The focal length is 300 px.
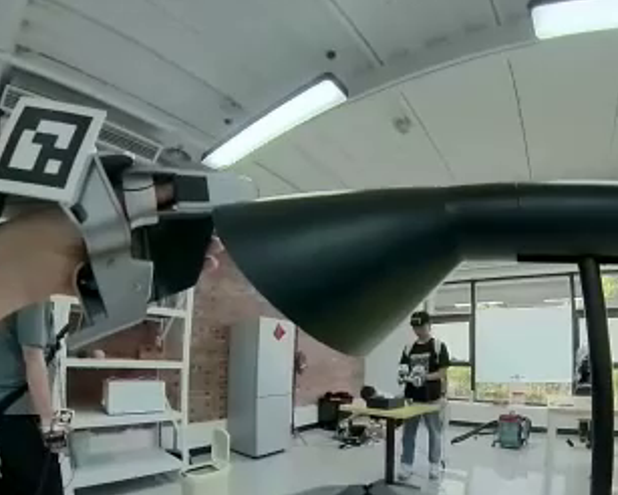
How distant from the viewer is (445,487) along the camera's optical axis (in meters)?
1.662

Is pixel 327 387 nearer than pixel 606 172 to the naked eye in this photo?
No

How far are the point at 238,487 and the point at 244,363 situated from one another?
1.210m

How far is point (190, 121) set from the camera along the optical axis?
2.312m

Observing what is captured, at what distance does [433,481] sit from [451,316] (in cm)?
300.0

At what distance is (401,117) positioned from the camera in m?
2.112

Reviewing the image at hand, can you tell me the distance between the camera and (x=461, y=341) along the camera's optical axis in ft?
13.532

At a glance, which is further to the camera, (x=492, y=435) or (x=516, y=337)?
(x=516, y=337)

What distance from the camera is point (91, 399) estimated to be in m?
2.014

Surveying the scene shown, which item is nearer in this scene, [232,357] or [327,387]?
[232,357]

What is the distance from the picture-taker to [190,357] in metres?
2.785

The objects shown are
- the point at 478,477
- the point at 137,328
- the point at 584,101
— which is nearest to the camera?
the point at 584,101

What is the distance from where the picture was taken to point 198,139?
7.807 ft

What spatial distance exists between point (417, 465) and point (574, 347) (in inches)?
117.38

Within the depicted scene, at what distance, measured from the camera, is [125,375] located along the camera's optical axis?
2.274 meters

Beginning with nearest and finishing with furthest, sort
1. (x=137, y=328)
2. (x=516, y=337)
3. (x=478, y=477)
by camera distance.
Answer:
(x=478, y=477) < (x=137, y=328) < (x=516, y=337)

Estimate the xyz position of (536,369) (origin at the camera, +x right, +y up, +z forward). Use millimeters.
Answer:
(3201, -1564, 3280)

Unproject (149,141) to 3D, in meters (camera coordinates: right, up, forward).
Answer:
(-1.182, 0.822, 2.288)

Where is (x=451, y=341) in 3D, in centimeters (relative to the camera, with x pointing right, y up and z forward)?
(222.3, -139.0, 422.3)

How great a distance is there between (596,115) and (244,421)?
3835 millimetres

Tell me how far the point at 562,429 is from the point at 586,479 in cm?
171.4

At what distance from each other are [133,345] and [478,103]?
3.160 m

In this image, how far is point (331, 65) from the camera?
1.784 m
